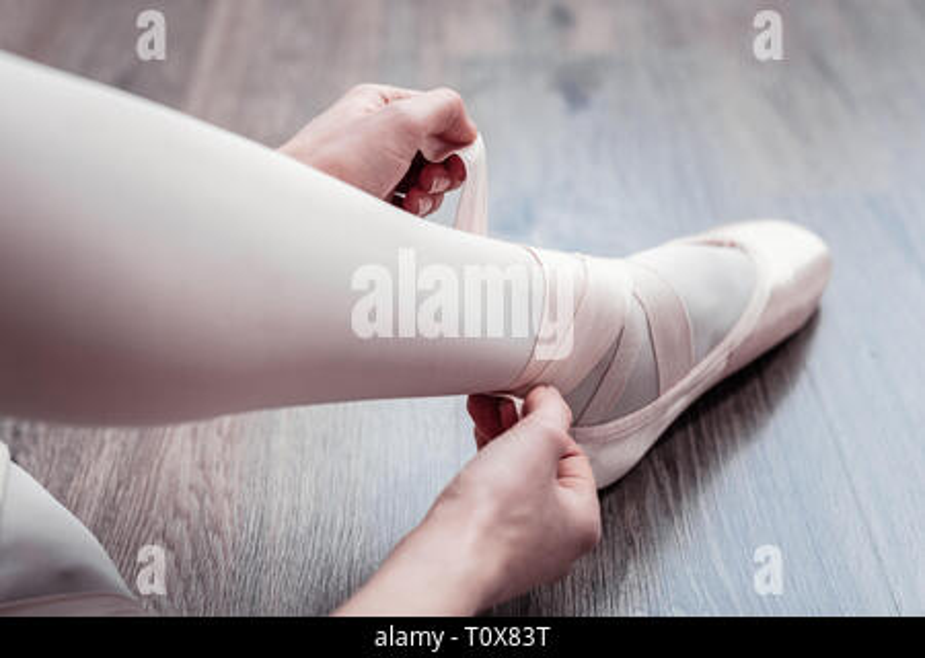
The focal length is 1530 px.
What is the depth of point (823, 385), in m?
1.067
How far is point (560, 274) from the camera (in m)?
0.878
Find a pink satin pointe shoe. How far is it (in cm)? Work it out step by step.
Position in the image: (658, 325)
Edges: (514, 383), (823, 288)
Apparent size = √((823 − 514)² + (383 − 288)²) = 323 px
Physical size ≈ 21.0 cm
Distance from the camera = focal length × physical size ÷ apparent size = 1530 × 21.0 ÷ 323 = 99.5 cm
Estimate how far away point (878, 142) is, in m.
1.269
